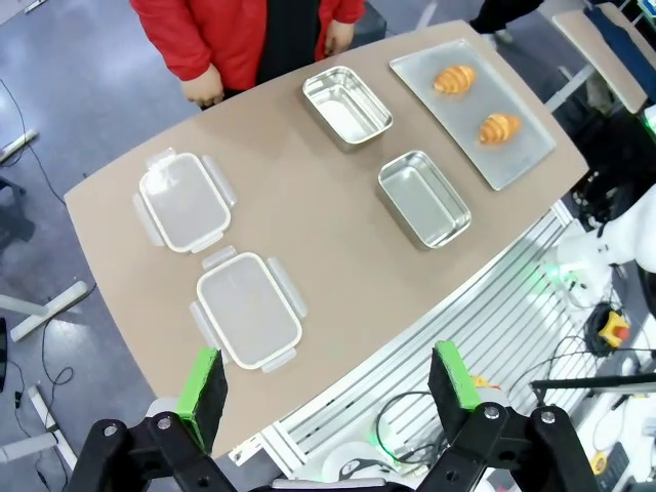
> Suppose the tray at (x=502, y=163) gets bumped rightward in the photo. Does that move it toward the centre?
No
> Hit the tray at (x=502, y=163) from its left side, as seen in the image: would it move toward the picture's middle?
No
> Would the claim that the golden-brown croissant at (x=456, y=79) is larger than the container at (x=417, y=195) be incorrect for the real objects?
Yes
